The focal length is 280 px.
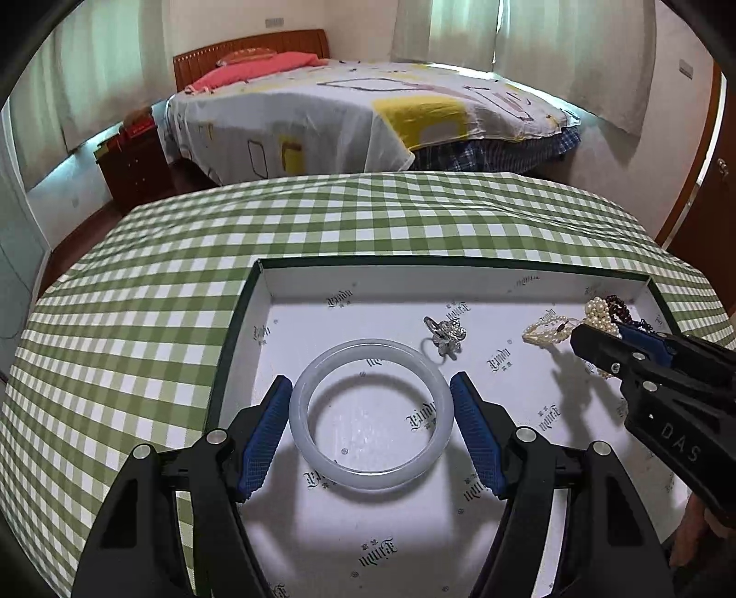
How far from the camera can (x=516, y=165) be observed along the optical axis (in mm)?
720

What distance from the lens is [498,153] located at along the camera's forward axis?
58.8 centimetres

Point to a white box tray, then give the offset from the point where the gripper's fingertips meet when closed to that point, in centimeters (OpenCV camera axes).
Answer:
[276,295], offset (-6.3, -4.3, 5.0)

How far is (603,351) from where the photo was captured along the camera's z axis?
0.104 m

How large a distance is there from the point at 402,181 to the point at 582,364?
275 millimetres

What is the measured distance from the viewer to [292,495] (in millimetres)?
111

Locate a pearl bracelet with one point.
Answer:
(552, 328)

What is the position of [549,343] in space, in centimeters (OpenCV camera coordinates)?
(12.0, 2.4, 16.4)

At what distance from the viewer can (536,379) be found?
0.149 metres

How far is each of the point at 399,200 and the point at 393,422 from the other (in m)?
0.228

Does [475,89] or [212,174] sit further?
[212,174]

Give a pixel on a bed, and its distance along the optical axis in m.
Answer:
(368, 114), 0.329 m

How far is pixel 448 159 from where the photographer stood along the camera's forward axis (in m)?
0.464

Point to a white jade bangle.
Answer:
(304, 414)

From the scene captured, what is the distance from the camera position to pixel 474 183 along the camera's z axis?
329 mm

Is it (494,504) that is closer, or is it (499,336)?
(494,504)

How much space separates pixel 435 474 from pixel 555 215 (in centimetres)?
35.8

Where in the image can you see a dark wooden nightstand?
[134,162]

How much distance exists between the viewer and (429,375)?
0.121 m

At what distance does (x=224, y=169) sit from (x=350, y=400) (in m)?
1.026

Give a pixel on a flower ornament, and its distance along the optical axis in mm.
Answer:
[444, 335], 166 mm

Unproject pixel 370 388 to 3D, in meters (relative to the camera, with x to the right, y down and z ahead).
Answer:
(-0.001, 0.044, 0.148)

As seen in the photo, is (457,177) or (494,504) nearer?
(494,504)
